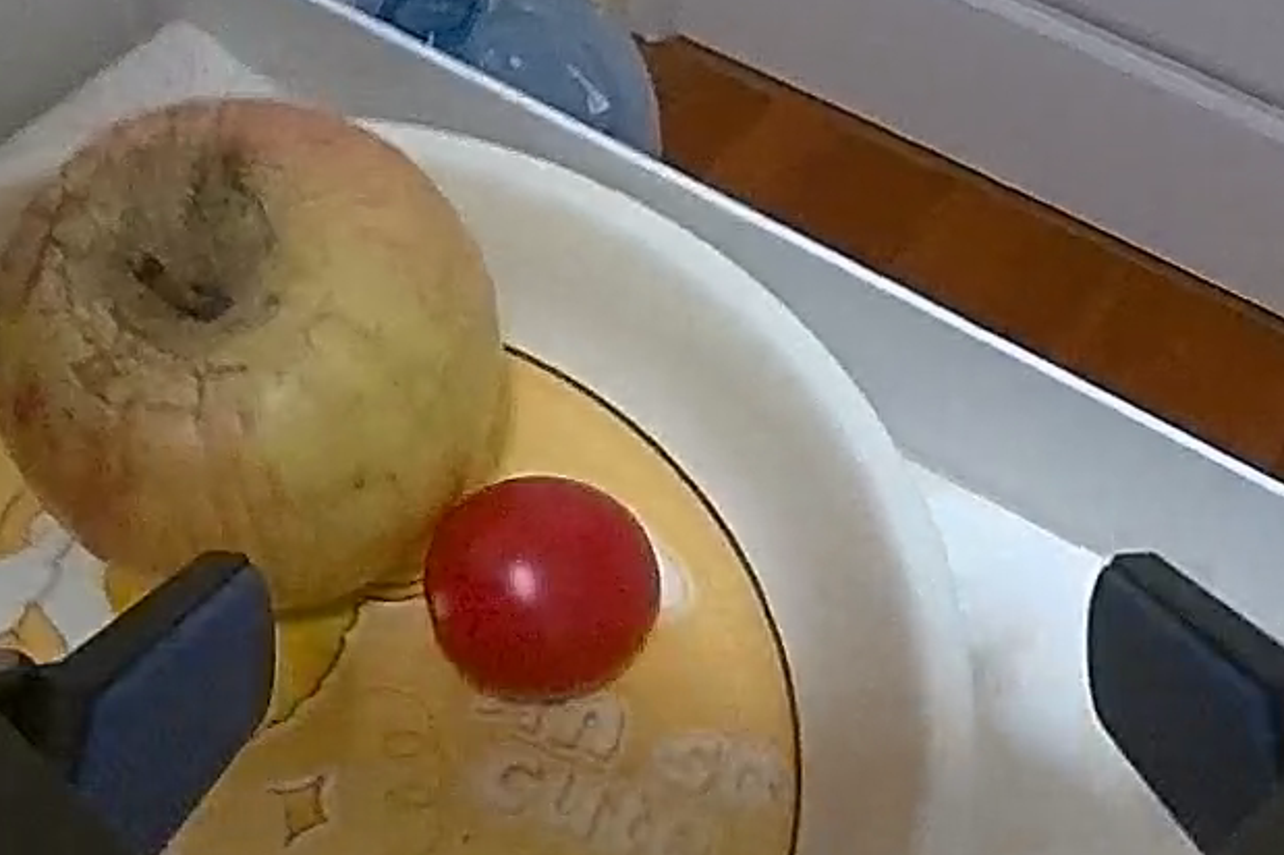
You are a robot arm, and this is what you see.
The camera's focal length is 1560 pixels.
**Which way, left or right, should the apple be dragged across the image to reach the small red fruit at [542, 582]?**
right

**To get to the apple, what vertical direction in the photo does the small red fruit at [542, 582] need to move in?**
up

**vertically in the picture, does the apple go down or up to reach the duck-print plate at [859, 536]?**
down

**Given a maximum jaw aperture of 6.4 cm, is the small red fruit at [542, 582] narrow enough to be grasped between the jaws? Answer yes or no.**
yes

**Left or right: which way does the small red fruit at [542, 582] travel to reach the duck-print plate at [859, 536] in this shot?**
right

